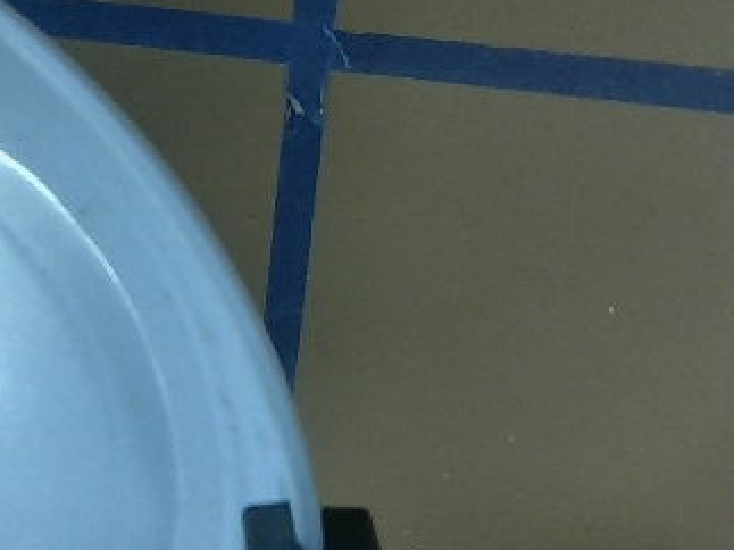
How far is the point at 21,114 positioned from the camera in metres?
0.175

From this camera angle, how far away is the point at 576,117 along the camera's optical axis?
24.5 centimetres

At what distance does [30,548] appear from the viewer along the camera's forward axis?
196 mm

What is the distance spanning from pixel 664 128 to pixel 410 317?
75 mm

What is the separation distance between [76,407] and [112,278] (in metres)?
0.026

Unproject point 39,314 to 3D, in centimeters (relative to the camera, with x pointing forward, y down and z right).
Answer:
(18.8, 0.8, -6.0)

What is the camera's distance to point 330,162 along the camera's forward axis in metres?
0.252

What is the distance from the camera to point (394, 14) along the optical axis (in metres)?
0.236

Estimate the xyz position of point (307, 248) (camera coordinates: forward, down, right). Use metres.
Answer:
(0.261, -0.006, -0.015)

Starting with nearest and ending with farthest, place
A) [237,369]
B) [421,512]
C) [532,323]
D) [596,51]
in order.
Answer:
[237,369] → [596,51] → [532,323] → [421,512]

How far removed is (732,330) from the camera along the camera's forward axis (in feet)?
0.877

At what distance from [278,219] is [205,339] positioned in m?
0.081

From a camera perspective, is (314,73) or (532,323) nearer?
(314,73)

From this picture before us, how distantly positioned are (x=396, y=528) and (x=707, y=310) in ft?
0.332

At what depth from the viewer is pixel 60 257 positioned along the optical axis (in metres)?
0.186

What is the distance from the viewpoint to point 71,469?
0.633 feet

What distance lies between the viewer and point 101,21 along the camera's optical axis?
23.9cm

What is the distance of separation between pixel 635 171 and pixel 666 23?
0.114ft

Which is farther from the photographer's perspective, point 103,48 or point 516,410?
point 516,410

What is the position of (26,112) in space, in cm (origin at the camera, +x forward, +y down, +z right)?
(17.5, -2.8, -5.9)

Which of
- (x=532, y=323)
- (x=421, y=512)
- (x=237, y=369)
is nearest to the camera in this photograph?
(x=237, y=369)

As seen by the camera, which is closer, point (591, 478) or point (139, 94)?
point (139, 94)

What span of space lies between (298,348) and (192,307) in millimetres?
93
